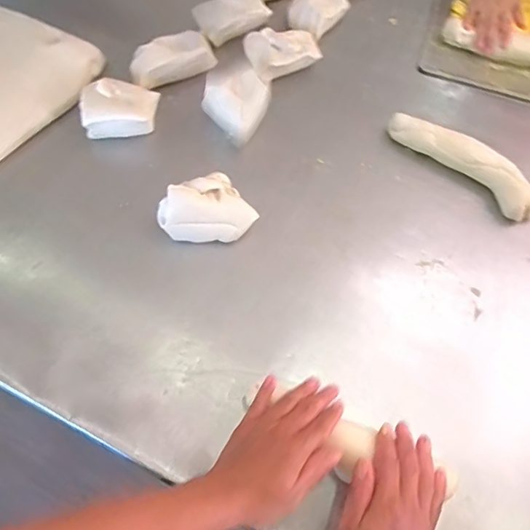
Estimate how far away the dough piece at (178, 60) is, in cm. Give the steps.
Endpoints: (129, 70), (211, 46)
Actual size ≈ 13.9 cm
Size in the image = √((211 - 129)² + (70 - 46)²) = 85 px
Focal length ≈ 470 px
Distance = focal length · actual size / size in the image = 470 · 13.9 / 85 = 76.9 cm
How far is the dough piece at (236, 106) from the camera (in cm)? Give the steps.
Endpoints: (237, 68), (237, 146)
Actual size ≈ 12.0 cm
Size in the image = 146 - 68 = 78 px
Distance = focal length · actual size / size in the image = 470 · 12.0 / 78 = 72.3 cm
